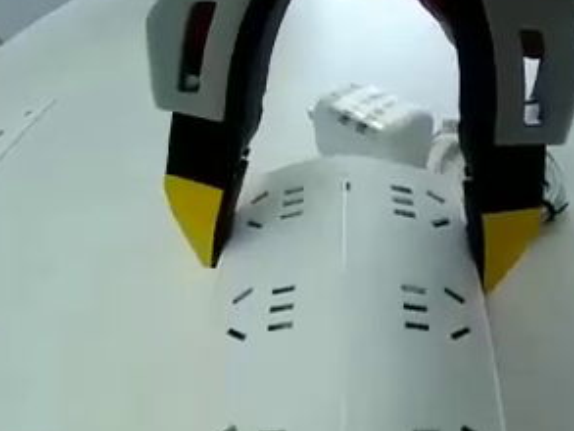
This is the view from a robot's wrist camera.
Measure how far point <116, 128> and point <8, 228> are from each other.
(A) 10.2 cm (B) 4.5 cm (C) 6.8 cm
A
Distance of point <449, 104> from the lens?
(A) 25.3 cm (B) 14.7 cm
A
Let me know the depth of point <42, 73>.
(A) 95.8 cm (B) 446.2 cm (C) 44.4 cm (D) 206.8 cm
C
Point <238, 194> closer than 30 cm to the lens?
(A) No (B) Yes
B
